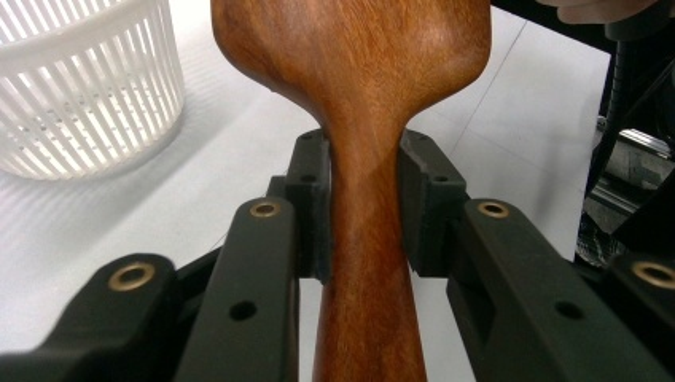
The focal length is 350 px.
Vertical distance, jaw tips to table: 11 cm
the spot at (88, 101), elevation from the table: 6 cm
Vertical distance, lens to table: 19 cm
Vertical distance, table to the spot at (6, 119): 6 cm
